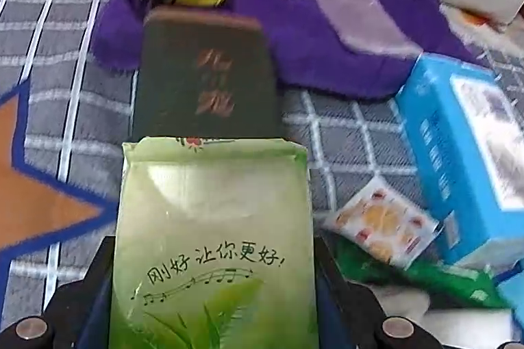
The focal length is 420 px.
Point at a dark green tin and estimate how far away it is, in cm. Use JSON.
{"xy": [207, 76], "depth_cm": 22.4}
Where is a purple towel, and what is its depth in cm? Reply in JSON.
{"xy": [317, 20], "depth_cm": 36.5}
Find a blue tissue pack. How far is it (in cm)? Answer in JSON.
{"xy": [467, 159], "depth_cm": 24.1}
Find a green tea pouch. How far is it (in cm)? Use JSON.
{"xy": [214, 282], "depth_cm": 9.3}
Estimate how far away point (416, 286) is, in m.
0.200
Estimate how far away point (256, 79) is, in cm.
23.1
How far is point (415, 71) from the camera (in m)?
0.302
